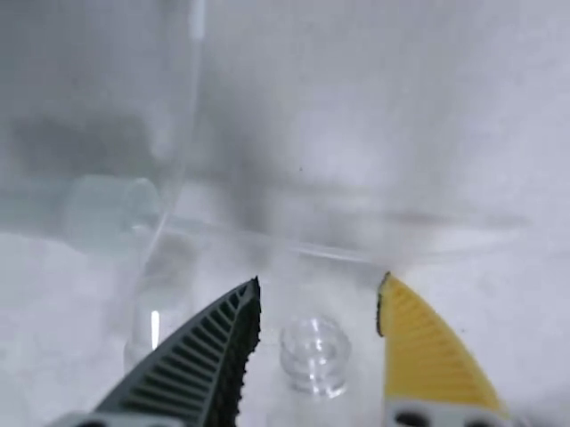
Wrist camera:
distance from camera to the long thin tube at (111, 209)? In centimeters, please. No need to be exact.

12 cm

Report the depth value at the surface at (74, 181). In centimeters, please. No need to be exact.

11 cm

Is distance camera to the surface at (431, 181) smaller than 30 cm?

yes

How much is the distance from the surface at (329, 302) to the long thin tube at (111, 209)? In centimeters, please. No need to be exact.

7 cm

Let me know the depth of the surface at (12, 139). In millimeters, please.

106 mm

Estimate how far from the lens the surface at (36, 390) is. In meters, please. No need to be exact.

0.16 m

